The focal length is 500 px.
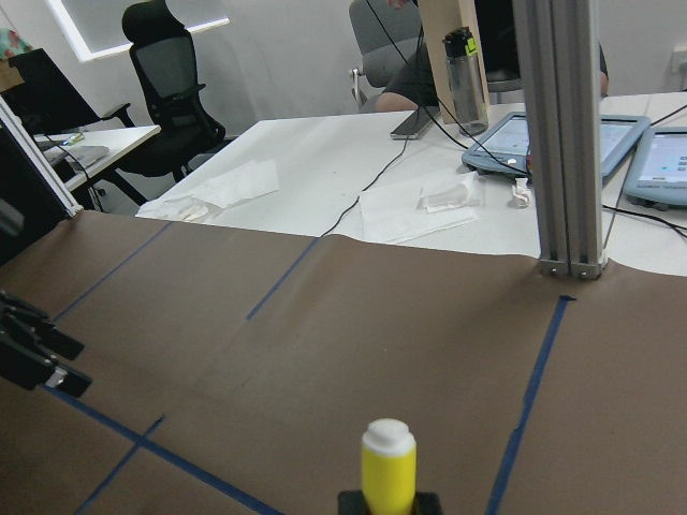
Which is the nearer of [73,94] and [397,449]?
[397,449]

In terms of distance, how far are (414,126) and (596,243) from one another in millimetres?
828

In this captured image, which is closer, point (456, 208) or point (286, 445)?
point (286, 445)

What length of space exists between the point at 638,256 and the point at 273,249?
1.843 feet

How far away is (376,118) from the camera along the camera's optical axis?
1.436 metres

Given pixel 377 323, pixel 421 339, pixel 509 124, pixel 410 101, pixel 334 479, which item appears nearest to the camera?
pixel 334 479

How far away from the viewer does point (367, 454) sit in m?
0.134

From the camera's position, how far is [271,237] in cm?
87.8

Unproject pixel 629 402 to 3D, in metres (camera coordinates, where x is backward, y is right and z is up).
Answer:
(-0.448, 0.258, -0.133)

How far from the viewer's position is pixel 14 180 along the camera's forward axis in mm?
1148

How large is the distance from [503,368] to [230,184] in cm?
102.7

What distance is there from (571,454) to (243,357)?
0.403 m

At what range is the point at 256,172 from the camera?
138.1cm

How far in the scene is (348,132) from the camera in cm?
142.3

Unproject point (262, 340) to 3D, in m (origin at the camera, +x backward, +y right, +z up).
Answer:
(-0.671, -0.111, -0.115)

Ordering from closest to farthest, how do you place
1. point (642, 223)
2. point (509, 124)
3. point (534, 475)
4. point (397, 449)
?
1. point (397, 449)
2. point (534, 475)
3. point (642, 223)
4. point (509, 124)

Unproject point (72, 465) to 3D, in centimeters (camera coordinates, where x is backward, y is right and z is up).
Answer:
(-59.8, -32.9, -25.3)

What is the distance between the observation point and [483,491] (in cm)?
42.7

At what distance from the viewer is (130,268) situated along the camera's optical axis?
37.46 inches

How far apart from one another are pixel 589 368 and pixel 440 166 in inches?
27.03

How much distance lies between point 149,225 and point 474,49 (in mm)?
798

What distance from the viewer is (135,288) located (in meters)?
0.886

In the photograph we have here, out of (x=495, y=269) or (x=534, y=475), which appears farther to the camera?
(x=495, y=269)
